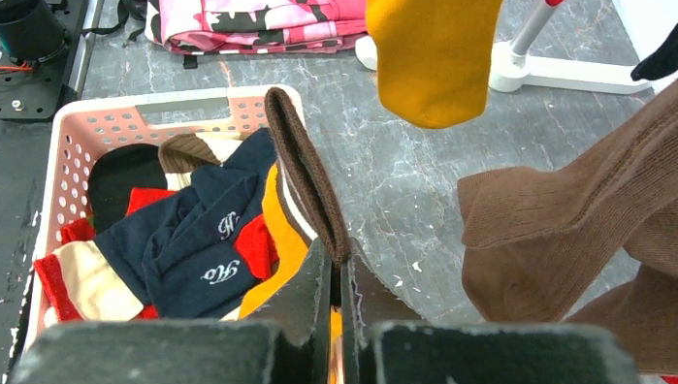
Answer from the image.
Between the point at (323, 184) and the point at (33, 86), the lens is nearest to the point at (323, 184).
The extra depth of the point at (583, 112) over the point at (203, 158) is 11.3 cm.
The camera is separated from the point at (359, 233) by 42.4 cm.
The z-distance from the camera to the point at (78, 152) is 37.3 cm.
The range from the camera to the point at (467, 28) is 24.1 cm.
